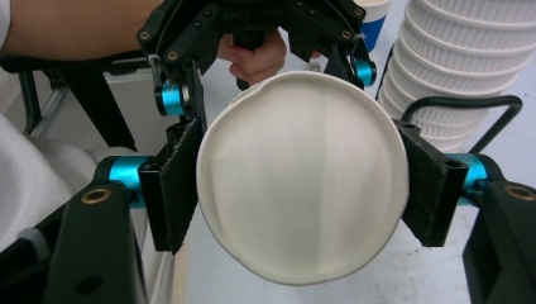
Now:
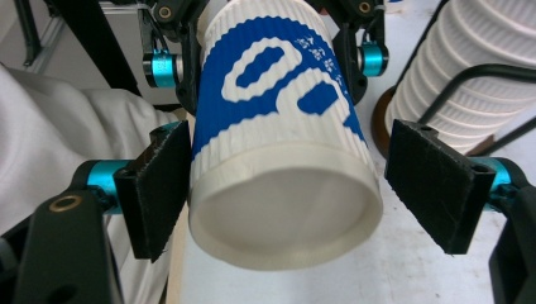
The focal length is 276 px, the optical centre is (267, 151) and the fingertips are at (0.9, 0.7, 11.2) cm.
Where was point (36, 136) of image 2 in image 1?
[46, 189]
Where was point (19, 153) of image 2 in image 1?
[30, 206]
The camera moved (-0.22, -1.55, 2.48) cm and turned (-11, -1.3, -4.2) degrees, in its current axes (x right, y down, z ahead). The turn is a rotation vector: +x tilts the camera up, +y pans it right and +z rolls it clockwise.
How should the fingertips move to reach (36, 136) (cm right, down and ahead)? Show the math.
Same point in image 1: (46, 189)
Lens distortion: small
Corrected for the turn = (46, 189) rotated by (11, 1.3, 4.2) degrees = (56, 120)
Parallax in x = 56 - 36 = 20 px
Pixels from centre = 56 - 267 = -211 px
Depth = (focal length * move right - pixels from centre * move ahead) / parallax = (276 * (-0.22) - (-211) * 2.48) / 20 = (-60.72 - (-523.28)) / 20 = 462.56 / 20 = 23.1 cm
Right of the camera ~ -19.6 cm
Down from the camera ~ -1.3 cm
From the fingertips = (right, down, depth) - fingertips = (-19.6, -1.3, 23.1) - (0.9, 0.7, 11.2) = (-20.5, -2.0, 11.9) cm
Between the fingers? no
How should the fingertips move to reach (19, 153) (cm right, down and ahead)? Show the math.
Same point in image 1: (30, 206)
Lens distortion: small
Corrected for the turn = (30, 206) rotated by (11, 1.3, 4.2) degrees = (42, 135)
Parallax in x = 42 - 19 = 23 px
Pixels from centre = 42 - 267 = -225 px
Depth = (focal length * move right - pixels from centre * move ahead) / parallax = (276 * (-0.22) - (-225) * 2.48) / 23 = (-60.72 - (-558)) / 23 = 497.28 / 23 = 21.6 cm
Right of the camera ~ -19.7 cm
Down from the camera ~ 0.2 cm
From the fingertips = (right, down, depth) - fingertips = (-19.7, 0.2, 21.6) - (0.9, 0.7, 11.2) = (-20.6, -0.5, 10.4) cm
Between the fingers? no
